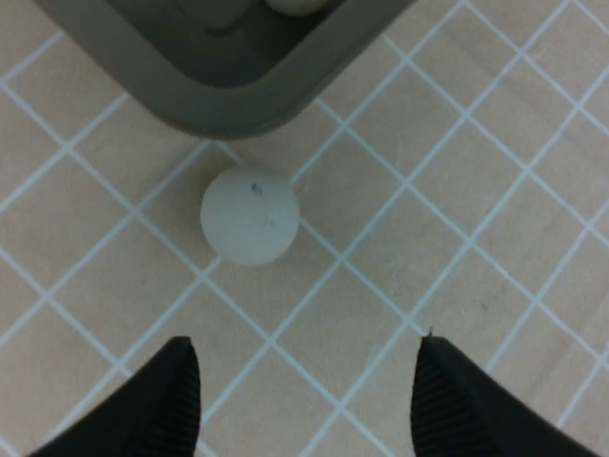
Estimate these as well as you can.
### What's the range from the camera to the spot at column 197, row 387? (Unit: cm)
11.0 cm from the camera.

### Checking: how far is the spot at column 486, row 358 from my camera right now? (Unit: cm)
It's 25.9 cm away.

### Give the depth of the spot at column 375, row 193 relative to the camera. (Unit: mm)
Roughly 271 mm from the viewpoint.

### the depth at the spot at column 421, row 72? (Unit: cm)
Around 28.9 cm.

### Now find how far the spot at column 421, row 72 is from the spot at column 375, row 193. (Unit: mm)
Around 69 mm.

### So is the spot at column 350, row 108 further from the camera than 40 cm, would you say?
No.

